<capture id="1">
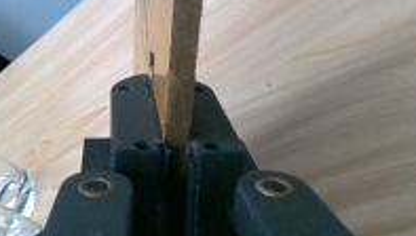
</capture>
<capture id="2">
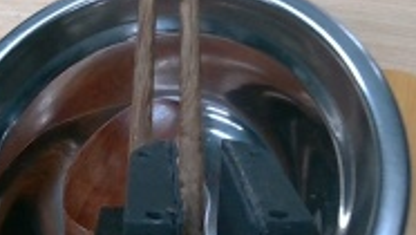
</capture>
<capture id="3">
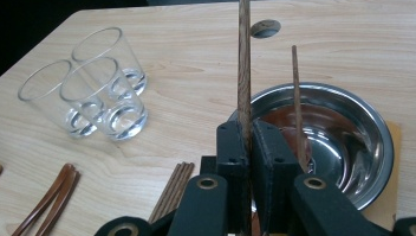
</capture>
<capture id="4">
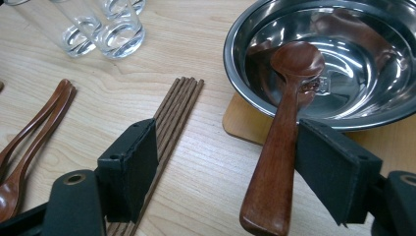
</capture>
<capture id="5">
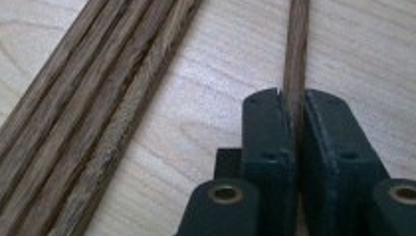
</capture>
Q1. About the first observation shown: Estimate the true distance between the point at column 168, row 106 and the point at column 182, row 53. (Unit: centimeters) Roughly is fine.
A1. Measured in 3D, the distance from the point at column 168, row 106 to the point at column 182, row 53 is 1 centimeter.

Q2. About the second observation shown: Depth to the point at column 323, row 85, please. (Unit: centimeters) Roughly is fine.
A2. The estimated depth of the point at column 323, row 85 from the camera is 15 centimeters.

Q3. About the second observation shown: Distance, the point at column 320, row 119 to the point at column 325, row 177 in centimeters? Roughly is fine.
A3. The vector from the point at column 320, row 119 to the point at column 325, row 177 has a length of 2 centimeters.

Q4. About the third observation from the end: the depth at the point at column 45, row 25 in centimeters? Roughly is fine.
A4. Measured from the camera, the point at column 45, row 25 is 128 centimeters away.

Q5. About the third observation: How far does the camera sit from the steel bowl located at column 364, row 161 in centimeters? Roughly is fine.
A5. The steel bowl located at column 364, row 161 is at a depth of 20 centimeters.

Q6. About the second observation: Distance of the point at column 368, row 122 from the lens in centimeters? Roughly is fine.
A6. The point at column 368, row 122 sits 13 centimeters from the camera.

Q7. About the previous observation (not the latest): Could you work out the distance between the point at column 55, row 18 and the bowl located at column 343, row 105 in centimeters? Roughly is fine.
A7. Going straight from the point at column 55, row 18 to the bowl located at column 343, row 105 covers 32 centimeters.

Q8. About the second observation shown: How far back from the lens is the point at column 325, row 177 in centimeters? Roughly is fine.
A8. The point at column 325, row 177 has a depth from the camera of 14 centimeters.

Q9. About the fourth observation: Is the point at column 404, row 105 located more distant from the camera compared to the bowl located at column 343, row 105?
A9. no

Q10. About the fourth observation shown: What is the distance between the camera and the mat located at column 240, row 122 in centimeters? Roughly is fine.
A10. The mat located at column 240, row 122 lies at roughly 18 centimeters from the camera.

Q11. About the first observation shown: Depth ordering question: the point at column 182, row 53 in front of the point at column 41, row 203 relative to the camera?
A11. yes

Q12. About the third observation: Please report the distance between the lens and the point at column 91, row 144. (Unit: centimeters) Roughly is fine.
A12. In camera coordinates, the point at column 91, row 144 has a depth of 36 centimeters.

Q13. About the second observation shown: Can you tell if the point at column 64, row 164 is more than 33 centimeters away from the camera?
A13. no

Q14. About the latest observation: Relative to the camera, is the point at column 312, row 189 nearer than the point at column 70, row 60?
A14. yes

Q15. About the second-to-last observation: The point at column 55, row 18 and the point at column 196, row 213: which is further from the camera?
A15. Depth comparison of the point at column 55, row 18 and the point at column 196, row 213: the farther is the point at column 55, row 18.

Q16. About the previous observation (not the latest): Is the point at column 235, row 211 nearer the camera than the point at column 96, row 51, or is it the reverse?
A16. Between the point at column 235, row 211 and the point at column 96, row 51, the one more in the foreground is the point at column 235, row 211.

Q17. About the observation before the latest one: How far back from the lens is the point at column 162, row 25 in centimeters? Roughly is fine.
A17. The point at column 162, row 25 is at a depth of 28 centimeters.

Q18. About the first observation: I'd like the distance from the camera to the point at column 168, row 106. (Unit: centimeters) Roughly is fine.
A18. The distance between the camera and the point at column 168, row 106 comes out to 9 centimeters.

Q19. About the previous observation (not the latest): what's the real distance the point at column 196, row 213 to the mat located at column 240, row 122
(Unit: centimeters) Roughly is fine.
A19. From the point at column 196, row 213 to the mat located at column 240, row 122 it is 8 centimeters.

